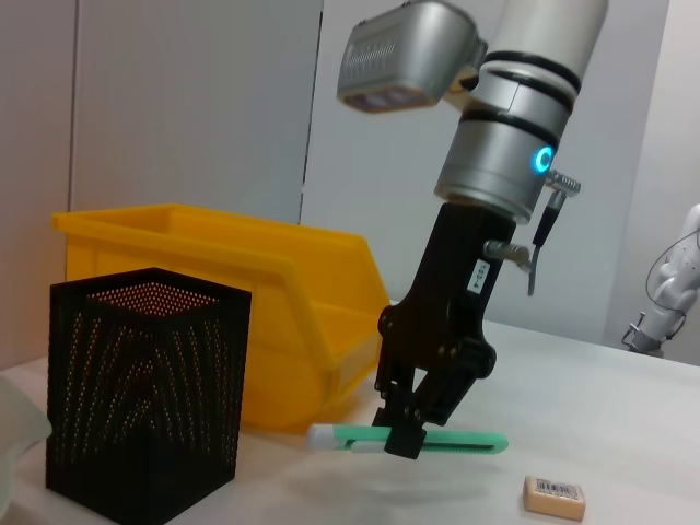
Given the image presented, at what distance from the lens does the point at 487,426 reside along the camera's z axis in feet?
1.623

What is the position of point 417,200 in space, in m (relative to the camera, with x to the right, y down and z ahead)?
(0.094, -0.082, 0.845)

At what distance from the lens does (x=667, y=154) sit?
2.257 metres

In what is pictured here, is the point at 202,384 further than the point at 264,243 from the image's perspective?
No

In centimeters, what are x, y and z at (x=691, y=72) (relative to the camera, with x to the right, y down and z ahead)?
(114.2, -63.2, 220.1)

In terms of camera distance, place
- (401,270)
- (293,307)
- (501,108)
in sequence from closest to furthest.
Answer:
1. (501,108)
2. (293,307)
3. (401,270)

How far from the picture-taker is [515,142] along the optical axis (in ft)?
1.079

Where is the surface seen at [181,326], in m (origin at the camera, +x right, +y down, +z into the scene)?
(-0.076, 0.029, 0.312)

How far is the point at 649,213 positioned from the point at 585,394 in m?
1.921

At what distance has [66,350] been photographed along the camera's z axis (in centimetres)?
32.9

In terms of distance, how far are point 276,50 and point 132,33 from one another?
0.239 metres

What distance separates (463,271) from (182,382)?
0.149 metres

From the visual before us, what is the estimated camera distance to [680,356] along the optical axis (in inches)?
87.54

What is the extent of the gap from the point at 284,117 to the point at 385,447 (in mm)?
535

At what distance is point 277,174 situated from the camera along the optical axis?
818 millimetres

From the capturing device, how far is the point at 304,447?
0.429 meters

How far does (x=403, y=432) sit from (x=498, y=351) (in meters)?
0.340

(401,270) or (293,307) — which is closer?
(293,307)

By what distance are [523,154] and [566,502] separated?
197mm

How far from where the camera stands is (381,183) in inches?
33.73

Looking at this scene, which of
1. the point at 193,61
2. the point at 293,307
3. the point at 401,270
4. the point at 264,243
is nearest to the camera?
the point at 293,307

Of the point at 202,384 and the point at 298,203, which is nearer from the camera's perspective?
the point at 202,384

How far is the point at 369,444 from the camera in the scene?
14.42 inches
